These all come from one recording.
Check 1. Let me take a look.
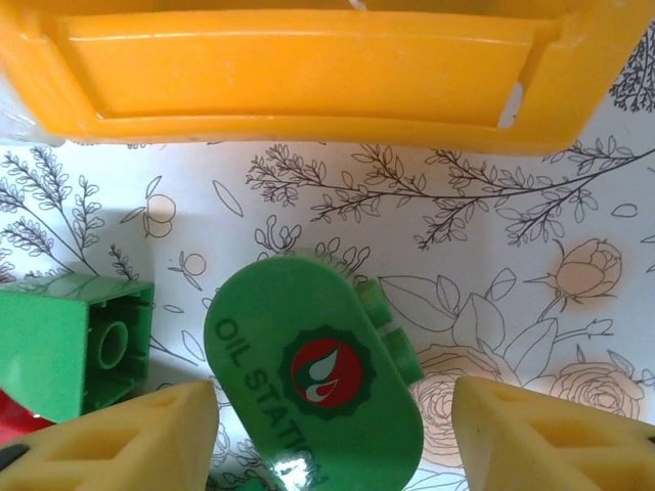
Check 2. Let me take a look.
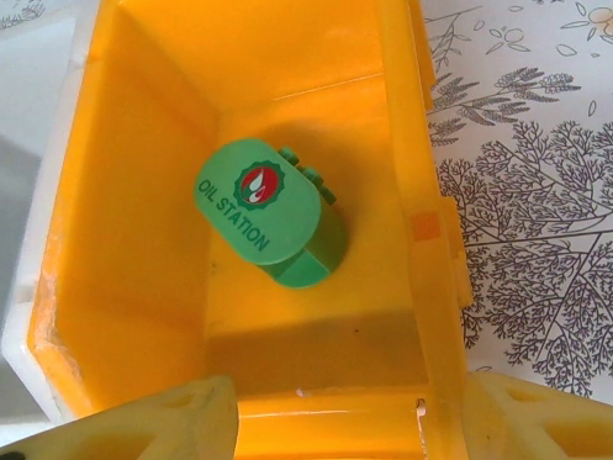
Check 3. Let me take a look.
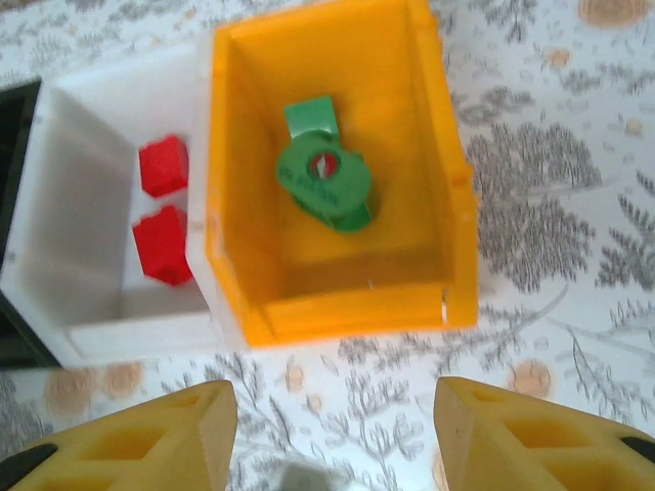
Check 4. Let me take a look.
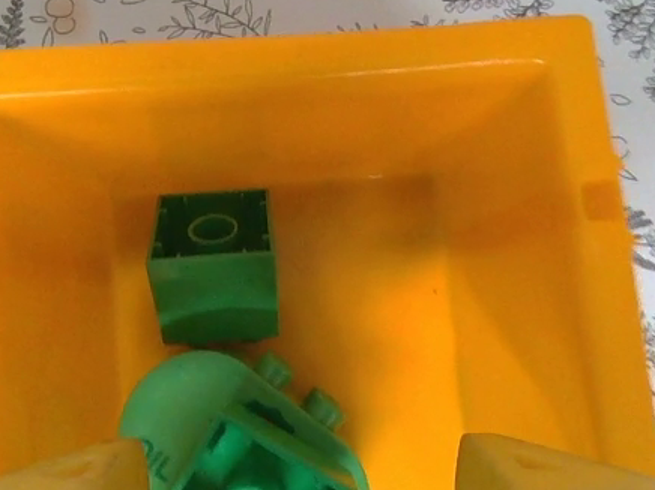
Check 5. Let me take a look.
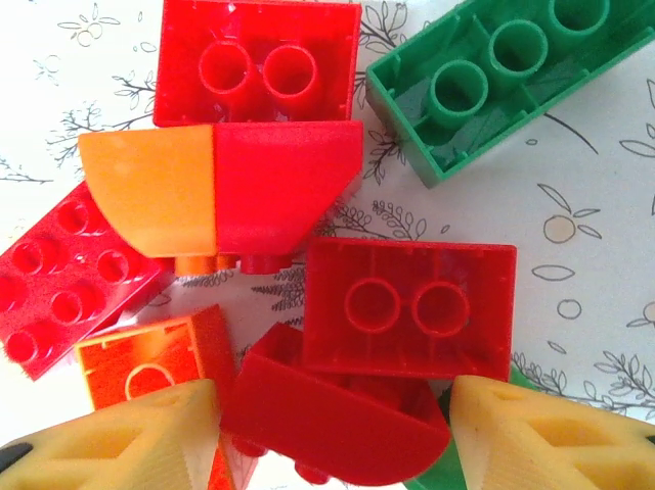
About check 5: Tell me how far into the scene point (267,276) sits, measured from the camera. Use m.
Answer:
0.118
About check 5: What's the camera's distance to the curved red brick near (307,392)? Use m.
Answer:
0.086
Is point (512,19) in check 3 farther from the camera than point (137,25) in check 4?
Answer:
yep
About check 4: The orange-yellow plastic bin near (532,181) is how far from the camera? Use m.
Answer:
0.116
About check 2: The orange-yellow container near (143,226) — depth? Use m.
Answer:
0.189
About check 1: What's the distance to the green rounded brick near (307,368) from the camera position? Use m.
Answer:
0.090
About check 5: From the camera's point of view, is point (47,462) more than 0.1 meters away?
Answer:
nope
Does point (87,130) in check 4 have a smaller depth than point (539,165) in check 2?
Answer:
yep
